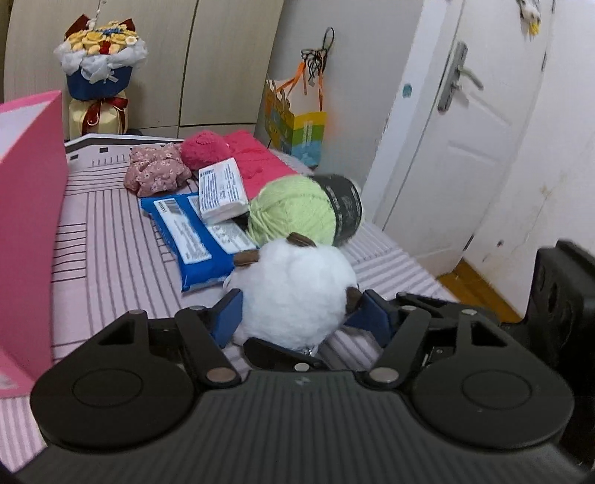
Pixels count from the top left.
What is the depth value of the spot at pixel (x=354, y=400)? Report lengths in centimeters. Roughly 5.0 cm.
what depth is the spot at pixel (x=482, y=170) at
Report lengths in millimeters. Roughly 962 mm.
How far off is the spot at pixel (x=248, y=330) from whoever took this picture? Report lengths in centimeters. Roughly 14.6 cm.
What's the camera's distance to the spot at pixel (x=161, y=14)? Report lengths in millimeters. Roughly 629 mm.
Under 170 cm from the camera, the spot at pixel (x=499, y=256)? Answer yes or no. Yes.
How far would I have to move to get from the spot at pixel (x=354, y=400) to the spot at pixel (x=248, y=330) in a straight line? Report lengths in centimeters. Roughly 10.6 cm.
